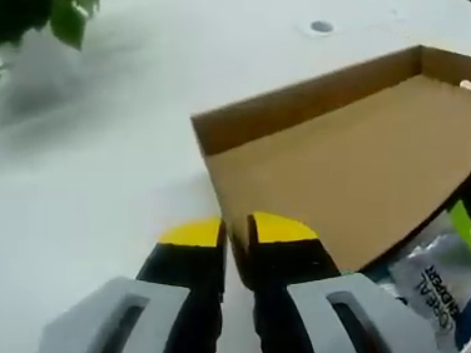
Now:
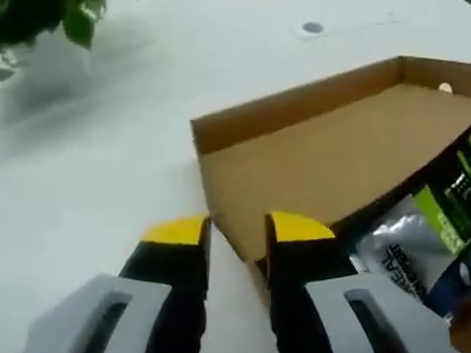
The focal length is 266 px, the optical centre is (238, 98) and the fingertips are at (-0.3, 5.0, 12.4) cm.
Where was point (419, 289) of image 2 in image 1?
[452, 310]
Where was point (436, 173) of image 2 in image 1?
[468, 186]
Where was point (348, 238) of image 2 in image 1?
[382, 262]
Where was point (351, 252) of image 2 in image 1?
[382, 275]
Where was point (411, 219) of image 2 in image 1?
[445, 238]
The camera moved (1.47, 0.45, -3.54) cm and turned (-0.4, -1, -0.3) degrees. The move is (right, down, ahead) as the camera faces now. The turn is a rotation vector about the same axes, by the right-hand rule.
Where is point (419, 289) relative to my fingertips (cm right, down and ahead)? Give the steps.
Same point in image 1: (452, 310)
Lens distortion: too large to triangulate
Depth by eye ~ 12.4 cm
Right of the camera ~ 13.6 cm
Down from the camera ~ 14.4 cm
Offset = (right, down, depth) - fingertips = (13.6, 14.4, 12.4) - (-0.3, 5.0, 12.4) = (13.9, 9.4, 0.0) cm
Would closing now pinch that exact spot? no
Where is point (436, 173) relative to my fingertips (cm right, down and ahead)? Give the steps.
Same point in image 1: (468, 186)
Lens distortion: too large to triangulate
Depth by eye ~ 17.6 cm
Right of the camera ~ 17.1 cm
Down from the camera ~ 6.5 cm
Offset = (right, down, depth) - fingertips = (17.1, 6.5, 17.6) - (-0.3, 5.0, 12.4) = (17.4, 1.5, 5.2) cm
Would closing now pinch that exact spot? no
